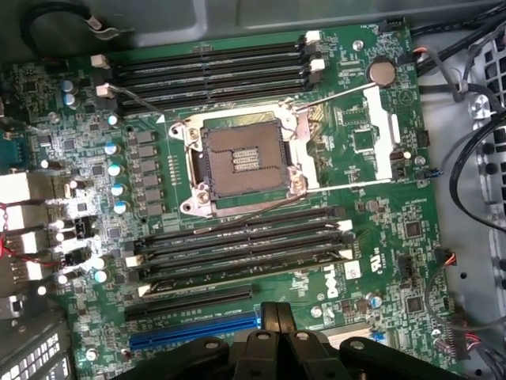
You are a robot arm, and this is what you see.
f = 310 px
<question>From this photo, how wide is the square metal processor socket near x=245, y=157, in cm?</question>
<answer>5.9</answer>
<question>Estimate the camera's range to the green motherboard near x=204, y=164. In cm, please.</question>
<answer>23.0</answer>
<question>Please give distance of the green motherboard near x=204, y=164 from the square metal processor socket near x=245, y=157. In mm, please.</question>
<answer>31</answer>
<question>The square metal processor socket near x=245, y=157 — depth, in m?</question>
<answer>0.231</answer>
